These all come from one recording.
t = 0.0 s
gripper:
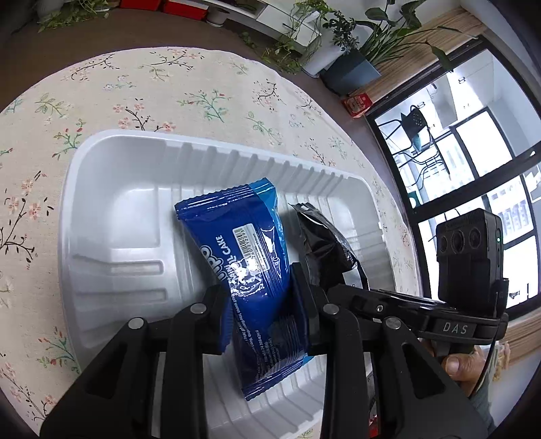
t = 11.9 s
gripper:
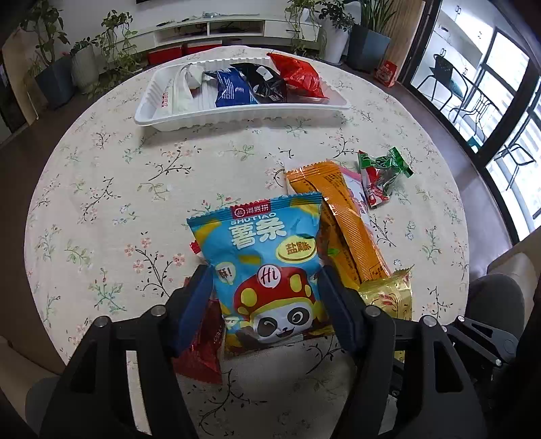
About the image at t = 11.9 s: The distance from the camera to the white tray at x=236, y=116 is 241 millimeters.
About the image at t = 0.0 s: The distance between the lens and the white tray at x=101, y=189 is 94 millimeters.
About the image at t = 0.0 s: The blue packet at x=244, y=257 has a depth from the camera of 101 millimeters.
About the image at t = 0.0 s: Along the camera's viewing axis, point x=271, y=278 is 105 millimeters out.
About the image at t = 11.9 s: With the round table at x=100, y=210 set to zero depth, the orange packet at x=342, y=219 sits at -50 millimeters.
